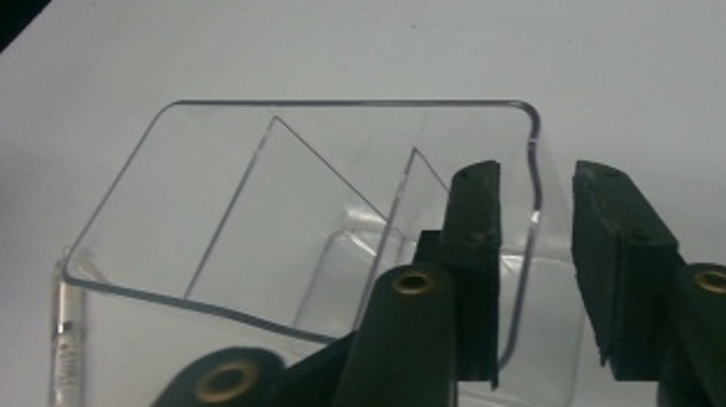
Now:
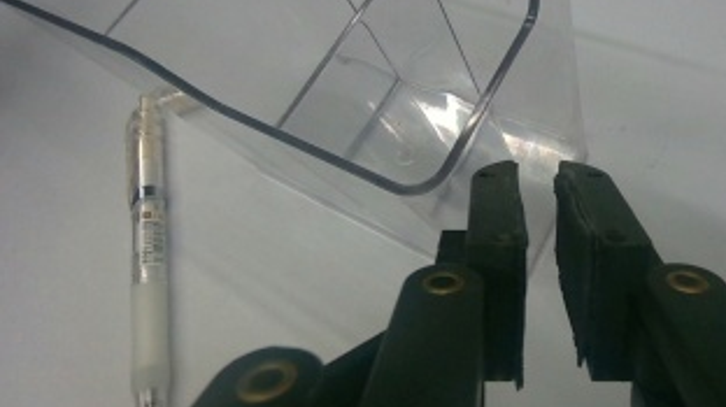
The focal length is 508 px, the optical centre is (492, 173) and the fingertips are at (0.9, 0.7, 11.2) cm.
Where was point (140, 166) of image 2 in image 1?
[61, 306]
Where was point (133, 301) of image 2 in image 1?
out of view
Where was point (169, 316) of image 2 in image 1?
out of view
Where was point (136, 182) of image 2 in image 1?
[56, 320]
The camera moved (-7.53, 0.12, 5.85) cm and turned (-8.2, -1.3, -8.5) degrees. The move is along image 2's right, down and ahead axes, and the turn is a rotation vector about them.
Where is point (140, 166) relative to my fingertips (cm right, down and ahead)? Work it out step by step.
Match in image 1: (61, 306)
Lens distortion: small
Corrected for the turn = (61, 306) rotated by (8.2, 1.3, 8.5) degrees = (79, 168)
Disparity in x = 79 − 140 = -61 px
Pixels from centre = 79 − 492 = -413 px
Depth = (focal length × move right − pixels from centre × move ahead) / disparity = (508 × (-7.53) − (-413) × 5.85) / (-61) = (-3825.24 − (-2416.05)) / (-61) = -1409.19 / (-61) = 23.1 cm
Right of the camera ≈ -16.2 cm
Down from the camera ≈ -0.3 cm
From the fingertips = (right, down, depth) − fingertips = (-16.2, -0.3, 23.1) − (0.9, 0.7, 11.2) = (-17.1, -1.0, 11.9) cm
Would closing now pinch that exact spot? no
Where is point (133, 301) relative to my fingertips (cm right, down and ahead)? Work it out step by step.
Match in image 1: out of view, so can't triangulate
Depth by eye ≈ 19.5 cm
Right of the camera = (x − centre x) × depth / focal length = (133 − 492) × 19.5 / 508 = -13.8 cm
Down from the camera = (y − centre y) × depth / focal length = (301 − 173) × 19.5 / 508 = 4.9 cm
From the fingertips = (right, down, depth) − fingertips = (-13.8, 4.9, 19.5) − (0.9, 0.7, 11.2) = (-14.7, 4.2, 8.3) cm
Would closing now pinch that exact spot? no
